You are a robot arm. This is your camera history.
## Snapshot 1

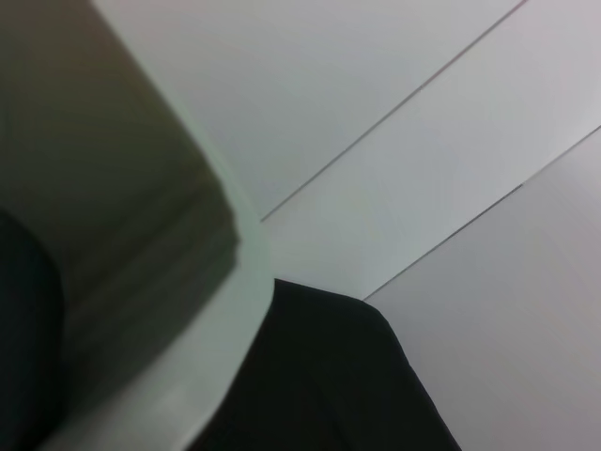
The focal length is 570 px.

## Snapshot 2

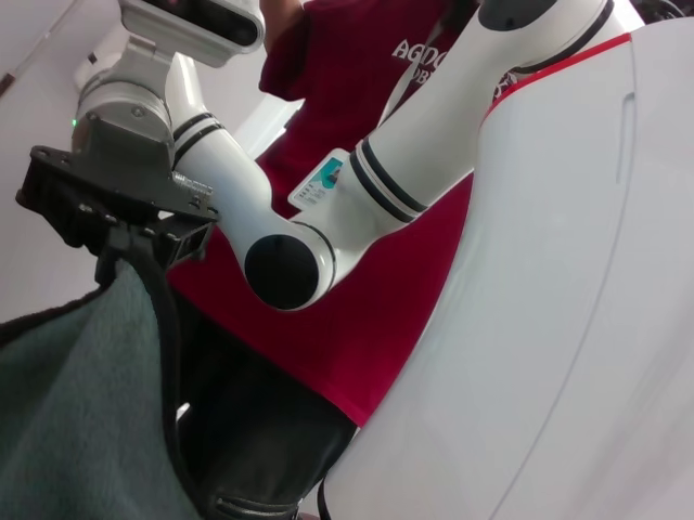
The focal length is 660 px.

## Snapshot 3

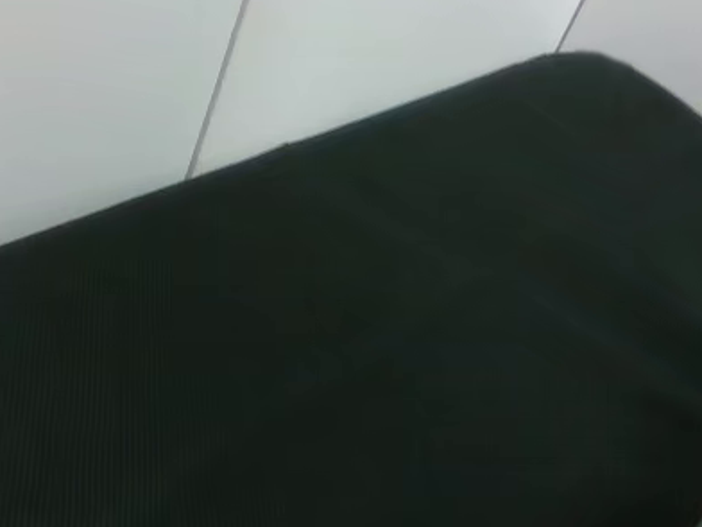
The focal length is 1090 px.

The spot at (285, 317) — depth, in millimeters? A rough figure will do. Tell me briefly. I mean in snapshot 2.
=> Measured from the camera, the spot at (285, 317) is 826 millimeters away.
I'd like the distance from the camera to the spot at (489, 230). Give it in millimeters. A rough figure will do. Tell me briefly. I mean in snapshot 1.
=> From the lens, the spot at (489, 230) is about 790 millimeters away.
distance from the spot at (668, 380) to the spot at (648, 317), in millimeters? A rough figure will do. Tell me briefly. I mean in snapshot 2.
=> A string stretched from the spot at (668, 380) to the spot at (648, 317) would measure 25 millimeters.
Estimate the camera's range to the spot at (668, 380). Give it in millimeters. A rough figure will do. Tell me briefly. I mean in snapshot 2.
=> Looking through the camera, the spot at (668, 380) is about 227 millimeters away.
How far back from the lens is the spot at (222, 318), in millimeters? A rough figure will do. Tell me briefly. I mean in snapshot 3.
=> The spot at (222, 318) appears at a camera distance of 387 millimeters.
